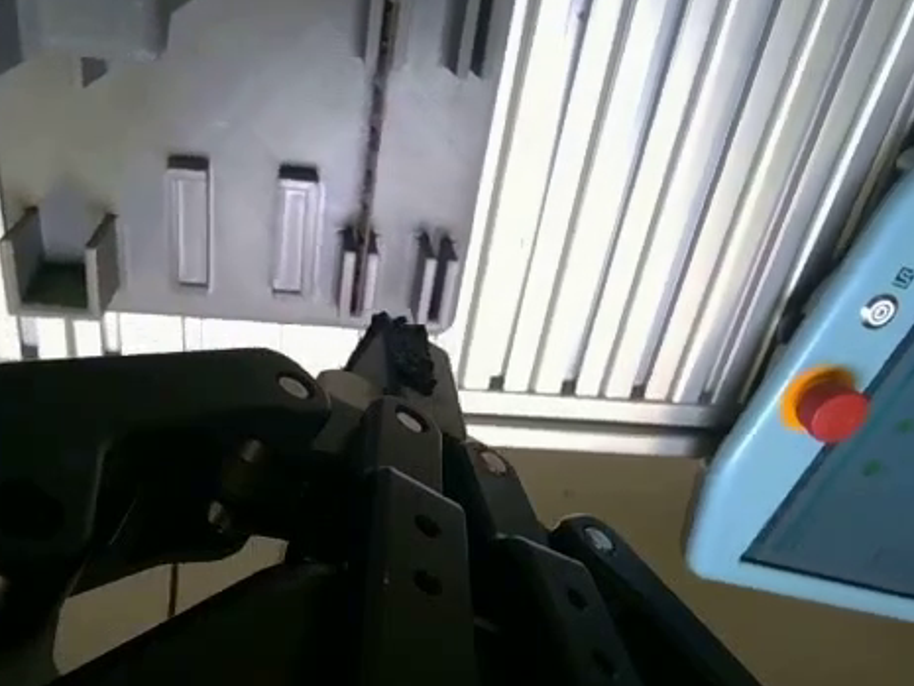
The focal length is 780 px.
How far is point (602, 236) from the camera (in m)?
0.38
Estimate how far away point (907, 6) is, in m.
0.33
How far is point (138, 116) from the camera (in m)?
0.32
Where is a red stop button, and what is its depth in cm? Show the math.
Position in the image: (832, 407)
Edge pixels: (800, 396), (860, 426)
Span in pixels = √((860 - 800)² + (426 - 396)²) = 67 px
True span ≈ 3.0 cm
Distance = focal length × true span / span in pixels = 780 × 3.0 / 67 = 34.9 cm
